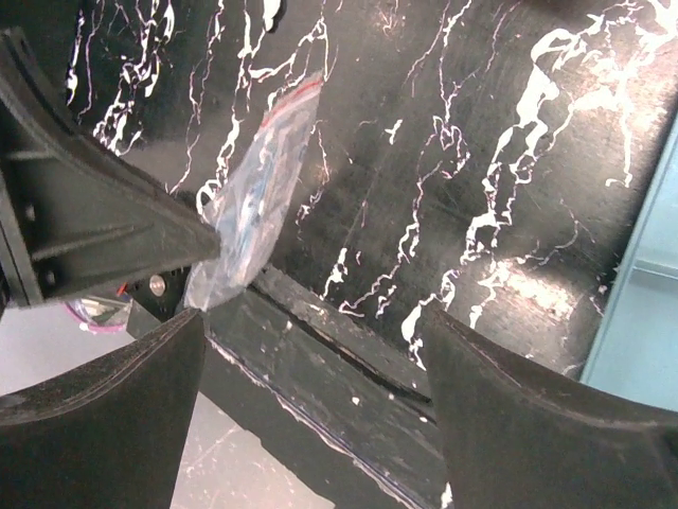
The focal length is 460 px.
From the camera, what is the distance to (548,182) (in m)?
0.262

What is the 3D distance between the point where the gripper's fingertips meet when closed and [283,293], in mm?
228

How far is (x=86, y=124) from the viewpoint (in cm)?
45.0

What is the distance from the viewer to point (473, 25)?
269 millimetres

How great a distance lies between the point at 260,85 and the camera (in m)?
0.344

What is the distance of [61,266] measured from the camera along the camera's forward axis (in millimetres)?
187

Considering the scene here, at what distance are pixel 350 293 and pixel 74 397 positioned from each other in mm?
263

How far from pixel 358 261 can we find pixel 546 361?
0.133m

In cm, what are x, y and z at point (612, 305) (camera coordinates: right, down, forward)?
(14.2, 2.7, 24.4)

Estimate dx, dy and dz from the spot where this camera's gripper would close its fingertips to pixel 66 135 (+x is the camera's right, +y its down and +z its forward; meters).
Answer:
(-0.096, -0.066, 0.021)

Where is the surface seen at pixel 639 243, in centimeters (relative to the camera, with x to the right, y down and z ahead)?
(15.7, -0.6, 24.5)

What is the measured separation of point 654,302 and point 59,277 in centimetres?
28.9

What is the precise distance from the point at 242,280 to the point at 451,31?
0.624ft

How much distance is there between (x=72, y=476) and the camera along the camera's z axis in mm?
68

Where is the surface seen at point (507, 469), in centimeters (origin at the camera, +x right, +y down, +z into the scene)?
(3.1, 3.9, 8.5)

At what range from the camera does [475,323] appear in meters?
0.293

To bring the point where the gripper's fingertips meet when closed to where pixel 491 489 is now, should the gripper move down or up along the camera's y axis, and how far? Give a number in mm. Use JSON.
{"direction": "down", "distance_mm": 26}

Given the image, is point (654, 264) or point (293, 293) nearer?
point (654, 264)

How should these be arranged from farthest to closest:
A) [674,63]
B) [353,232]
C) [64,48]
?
[64,48] → [353,232] → [674,63]

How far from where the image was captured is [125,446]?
8.7 cm

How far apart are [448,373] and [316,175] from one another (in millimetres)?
233

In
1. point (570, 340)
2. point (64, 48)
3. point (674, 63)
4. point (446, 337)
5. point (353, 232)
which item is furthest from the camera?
point (64, 48)

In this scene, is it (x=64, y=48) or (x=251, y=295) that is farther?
(x=64, y=48)

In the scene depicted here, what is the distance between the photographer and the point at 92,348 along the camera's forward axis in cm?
50.1

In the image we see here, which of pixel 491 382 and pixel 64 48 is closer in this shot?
pixel 491 382

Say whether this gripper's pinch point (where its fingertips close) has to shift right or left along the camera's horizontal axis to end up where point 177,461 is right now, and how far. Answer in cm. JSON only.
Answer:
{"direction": "left", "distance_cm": 3.5}

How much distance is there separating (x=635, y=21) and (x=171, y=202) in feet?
0.796
